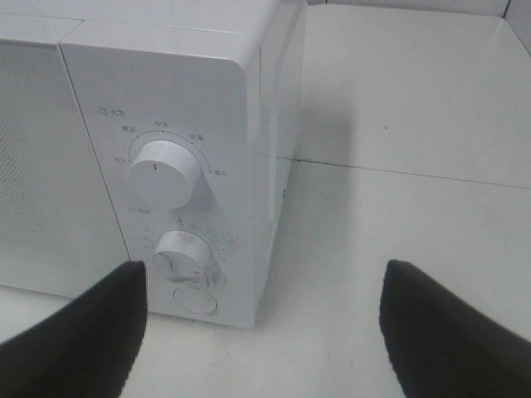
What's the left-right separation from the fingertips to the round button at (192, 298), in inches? 2.1 inches left
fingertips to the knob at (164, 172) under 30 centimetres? yes
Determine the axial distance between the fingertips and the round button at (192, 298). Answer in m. 0.174 metres
